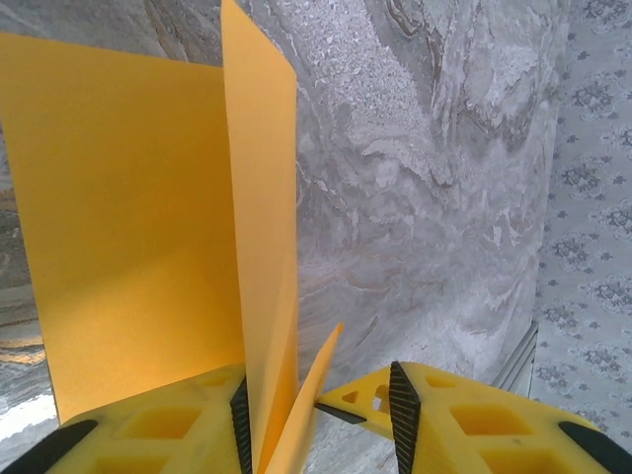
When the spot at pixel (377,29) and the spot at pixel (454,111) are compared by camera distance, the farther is the spot at pixel (454,111).
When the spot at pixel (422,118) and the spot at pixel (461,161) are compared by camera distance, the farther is the spot at pixel (461,161).
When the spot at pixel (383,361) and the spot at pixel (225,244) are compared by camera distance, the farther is the spot at pixel (383,361).
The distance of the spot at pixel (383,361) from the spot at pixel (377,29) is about 19.4 cm.
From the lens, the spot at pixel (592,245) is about 58.8 cm away.
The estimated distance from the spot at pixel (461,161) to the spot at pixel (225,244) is 22.4 cm.
